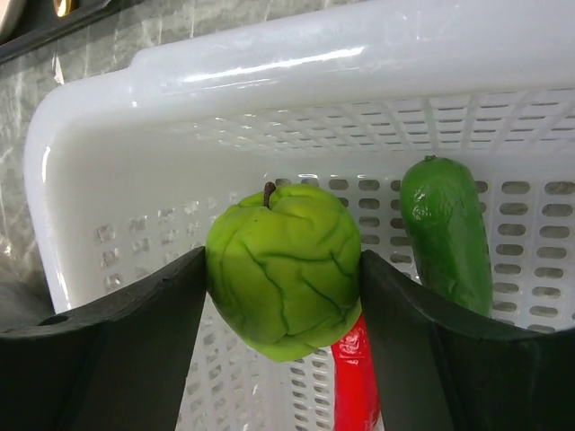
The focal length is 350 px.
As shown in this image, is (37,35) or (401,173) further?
(37,35)

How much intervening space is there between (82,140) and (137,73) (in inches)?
1.43

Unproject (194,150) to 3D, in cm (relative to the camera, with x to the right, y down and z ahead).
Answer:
(-4.1, -2.6, 14.4)

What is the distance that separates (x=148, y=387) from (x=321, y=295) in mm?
60

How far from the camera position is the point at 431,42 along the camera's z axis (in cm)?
6.3

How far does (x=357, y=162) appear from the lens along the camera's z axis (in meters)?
0.17

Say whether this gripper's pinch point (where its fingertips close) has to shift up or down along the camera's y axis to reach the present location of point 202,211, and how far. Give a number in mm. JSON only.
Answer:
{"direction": "up", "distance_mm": 19}

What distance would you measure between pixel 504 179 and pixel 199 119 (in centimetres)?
12.9

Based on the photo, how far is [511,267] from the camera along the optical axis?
0.16 m

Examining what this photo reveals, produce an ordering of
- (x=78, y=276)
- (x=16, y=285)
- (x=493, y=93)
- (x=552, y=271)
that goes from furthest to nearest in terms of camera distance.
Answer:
(x=16, y=285), (x=552, y=271), (x=78, y=276), (x=493, y=93)

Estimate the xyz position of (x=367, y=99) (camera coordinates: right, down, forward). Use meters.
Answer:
(0.016, -0.026, 0.079)

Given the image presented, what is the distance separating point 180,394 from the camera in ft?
0.37

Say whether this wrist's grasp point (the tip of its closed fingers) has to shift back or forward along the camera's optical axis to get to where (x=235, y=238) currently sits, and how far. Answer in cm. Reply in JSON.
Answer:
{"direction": "back", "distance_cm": 2.5}

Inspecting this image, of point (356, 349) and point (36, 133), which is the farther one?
point (356, 349)

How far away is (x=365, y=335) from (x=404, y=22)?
14.0 centimetres

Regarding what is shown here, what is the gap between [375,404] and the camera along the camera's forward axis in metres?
0.18

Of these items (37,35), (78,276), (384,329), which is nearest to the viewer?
(384,329)

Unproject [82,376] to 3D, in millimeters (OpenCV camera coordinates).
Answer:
(-38, 29, 62)

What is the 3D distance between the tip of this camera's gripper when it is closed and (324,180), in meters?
0.05

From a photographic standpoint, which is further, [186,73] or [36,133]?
[36,133]

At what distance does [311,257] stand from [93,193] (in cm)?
8.2

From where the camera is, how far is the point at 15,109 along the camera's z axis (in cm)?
28.1

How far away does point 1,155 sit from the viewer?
30.6 cm

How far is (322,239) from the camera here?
0.404ft

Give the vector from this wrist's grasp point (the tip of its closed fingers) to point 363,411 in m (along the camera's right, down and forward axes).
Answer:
(0.040, 0.082, 0.029)

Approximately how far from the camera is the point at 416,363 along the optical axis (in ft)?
0.25

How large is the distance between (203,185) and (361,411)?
0.453ft
